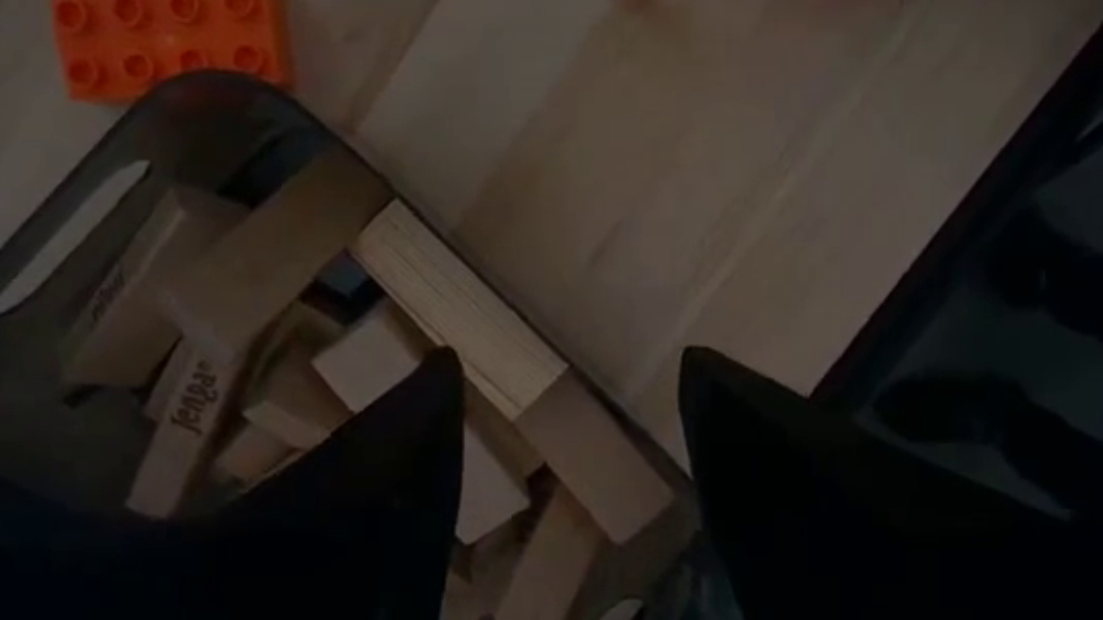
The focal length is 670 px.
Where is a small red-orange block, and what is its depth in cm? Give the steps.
Position in the image: (138, 31)
Edge pixels: (58, 48), (283, 29)
Size in the image = sqrt((283 - 58)^2 + (48 - 29)^2) = 226 px
Physical size ≈ 6.7 cm
Distance from the camera = focal length * physical size / size in the image = 670 * 6.7 / 226 = 19.9 cm
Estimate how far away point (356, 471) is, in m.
0.06
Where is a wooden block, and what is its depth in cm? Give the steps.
Position in the image: (253, 274)
Edge pixels: (186, 336), (361, 162)
Size in the image = sqrt((361 - 186)^2 + (336 - 162)^2) = 247 px
Physical size ≈ 6.8 cm
Distance from the camera = focal length * physical size / size in the image = 670 * 6.8 / 247 = 18.4 cm
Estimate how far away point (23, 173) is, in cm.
22.4
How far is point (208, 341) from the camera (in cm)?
17.3
